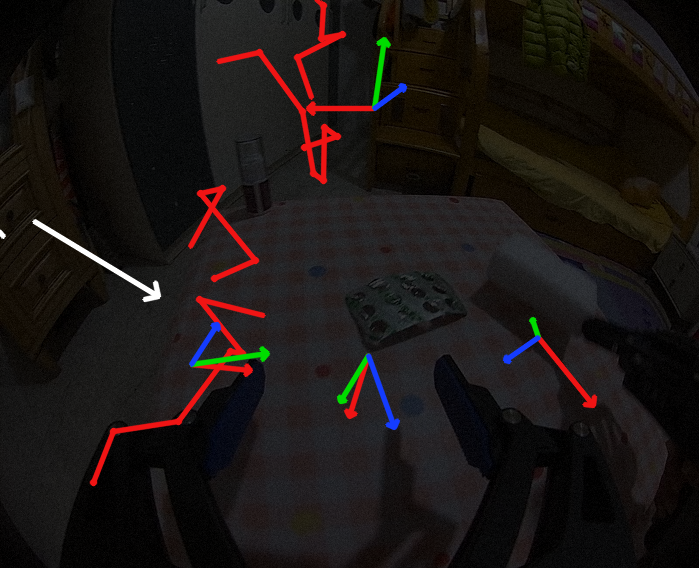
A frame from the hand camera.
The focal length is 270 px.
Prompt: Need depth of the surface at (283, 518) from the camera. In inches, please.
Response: 4.1 inches

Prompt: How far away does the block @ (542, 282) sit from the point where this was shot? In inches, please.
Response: 6.6 inches

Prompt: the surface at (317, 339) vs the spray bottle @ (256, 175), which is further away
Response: the spray bottle @ (256, 175)

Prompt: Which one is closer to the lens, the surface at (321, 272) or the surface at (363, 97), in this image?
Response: the surface at (321, 272)

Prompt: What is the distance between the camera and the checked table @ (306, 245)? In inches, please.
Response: 10.3 inches

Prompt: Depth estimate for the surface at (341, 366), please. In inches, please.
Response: 6.8 inches

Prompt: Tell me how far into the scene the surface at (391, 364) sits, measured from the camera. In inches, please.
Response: 6.9 inches

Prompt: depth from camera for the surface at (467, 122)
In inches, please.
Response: 36.7 inches

